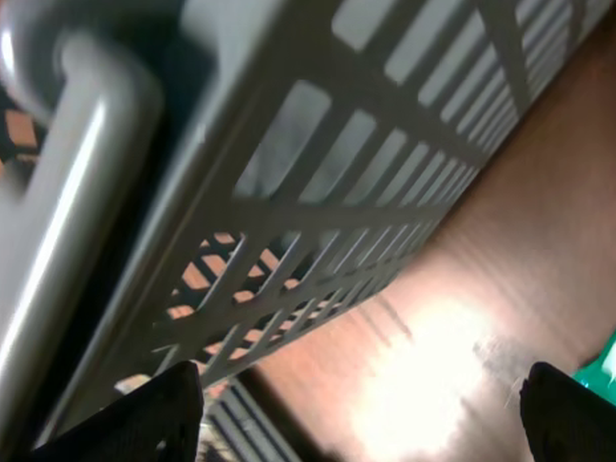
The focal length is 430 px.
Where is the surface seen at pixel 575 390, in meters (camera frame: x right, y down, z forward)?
(0.049, 0.029, 0.073)

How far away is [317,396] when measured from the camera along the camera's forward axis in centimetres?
36.1

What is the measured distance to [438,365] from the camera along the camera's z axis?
0.30m

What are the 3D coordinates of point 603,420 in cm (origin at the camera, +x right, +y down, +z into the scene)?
(4.7, 3.0, 6.3)

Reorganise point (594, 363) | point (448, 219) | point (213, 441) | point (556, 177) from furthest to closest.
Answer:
point (213, 441) > point (448, 219) > point (556, 177) > point (594, 363)

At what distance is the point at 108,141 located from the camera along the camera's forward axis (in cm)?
6.6

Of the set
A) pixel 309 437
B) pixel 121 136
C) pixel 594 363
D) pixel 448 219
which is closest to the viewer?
pixel 121 136

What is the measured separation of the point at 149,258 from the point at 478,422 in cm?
28.1

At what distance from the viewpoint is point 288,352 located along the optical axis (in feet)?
1.24

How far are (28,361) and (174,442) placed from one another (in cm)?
3.1

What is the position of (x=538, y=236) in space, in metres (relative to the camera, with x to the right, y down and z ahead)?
(0.150, 0.004, 0.264)

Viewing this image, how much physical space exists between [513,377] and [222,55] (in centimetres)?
28.2

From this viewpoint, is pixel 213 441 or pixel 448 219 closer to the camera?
pixel 448 219

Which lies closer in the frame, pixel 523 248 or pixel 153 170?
pixel 153 170

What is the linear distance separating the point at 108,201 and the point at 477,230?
0.861ft

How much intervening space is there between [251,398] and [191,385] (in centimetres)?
31.0

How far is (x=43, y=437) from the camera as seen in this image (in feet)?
0.30

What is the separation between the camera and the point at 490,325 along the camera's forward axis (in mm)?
281

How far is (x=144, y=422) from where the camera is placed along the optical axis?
78 mm

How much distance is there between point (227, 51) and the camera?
69 millimetres

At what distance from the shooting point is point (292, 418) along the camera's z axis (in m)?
0.38

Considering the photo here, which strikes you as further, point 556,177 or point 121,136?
point 556,177

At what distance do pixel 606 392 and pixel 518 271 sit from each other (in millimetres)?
86
